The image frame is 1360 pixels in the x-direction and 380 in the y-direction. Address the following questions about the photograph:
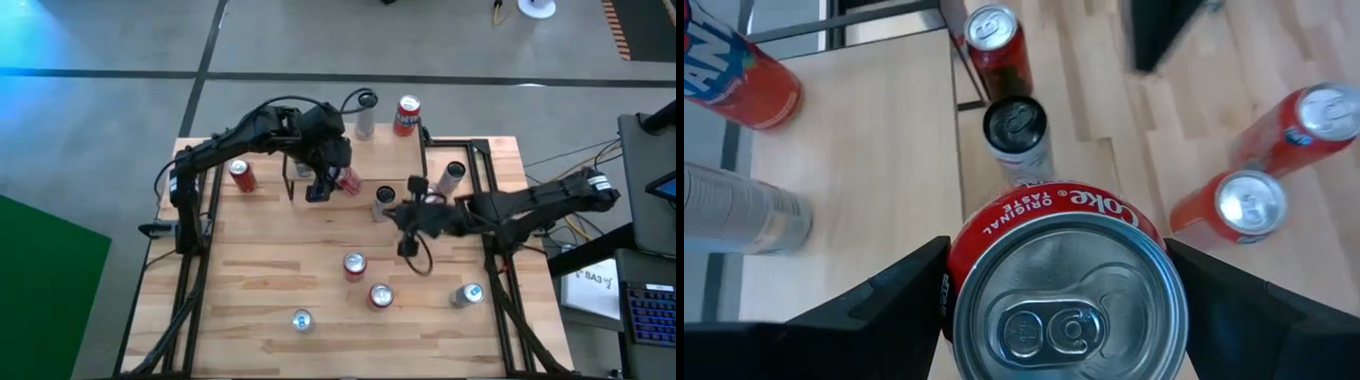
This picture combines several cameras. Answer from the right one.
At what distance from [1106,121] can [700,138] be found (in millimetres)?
1924

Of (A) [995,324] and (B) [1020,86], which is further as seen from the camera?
(B) [1020,86]

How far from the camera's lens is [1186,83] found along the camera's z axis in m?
0.44

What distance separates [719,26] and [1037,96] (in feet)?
1.04

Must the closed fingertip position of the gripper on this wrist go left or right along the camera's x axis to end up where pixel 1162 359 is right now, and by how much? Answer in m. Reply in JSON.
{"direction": "right", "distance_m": 0.021}

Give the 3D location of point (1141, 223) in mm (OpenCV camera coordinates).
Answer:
(27, 7, 79)

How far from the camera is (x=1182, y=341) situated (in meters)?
0.08

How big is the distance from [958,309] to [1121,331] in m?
0.04

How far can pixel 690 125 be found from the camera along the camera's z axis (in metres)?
1.56

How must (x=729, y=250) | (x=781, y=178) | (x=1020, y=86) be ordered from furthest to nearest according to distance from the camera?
(x=1020, y=86)
(x=781, y=178)
(x=729, y=250)

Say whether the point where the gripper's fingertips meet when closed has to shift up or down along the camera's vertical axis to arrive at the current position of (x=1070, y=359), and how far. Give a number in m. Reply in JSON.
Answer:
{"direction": "down", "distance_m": 0.018}

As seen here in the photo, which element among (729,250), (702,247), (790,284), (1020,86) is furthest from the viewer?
(1020,86)

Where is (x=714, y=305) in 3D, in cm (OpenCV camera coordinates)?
(-123.4, 44.7, 134.5)

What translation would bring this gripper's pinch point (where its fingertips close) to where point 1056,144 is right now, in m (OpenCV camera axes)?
(0.031, -0.082, 0.330)

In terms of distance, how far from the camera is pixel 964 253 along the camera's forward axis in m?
0.08

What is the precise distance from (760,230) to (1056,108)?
341 millimetres

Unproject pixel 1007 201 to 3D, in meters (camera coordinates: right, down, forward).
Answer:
(-0.004, 0.002, 0.083)

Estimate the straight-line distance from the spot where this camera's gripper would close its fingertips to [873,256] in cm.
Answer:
22.1

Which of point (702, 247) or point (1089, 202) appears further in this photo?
point (702, 247)

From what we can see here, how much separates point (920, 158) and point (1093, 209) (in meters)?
0.25

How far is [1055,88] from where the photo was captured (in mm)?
458

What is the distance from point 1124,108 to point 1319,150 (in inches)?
8.10

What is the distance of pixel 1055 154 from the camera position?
0.44 m

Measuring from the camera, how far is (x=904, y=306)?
2.77 inches

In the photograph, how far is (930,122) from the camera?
0.998 feet

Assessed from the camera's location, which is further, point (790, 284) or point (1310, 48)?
point (1310, 48)

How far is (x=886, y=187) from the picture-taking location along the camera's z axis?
0.29 m
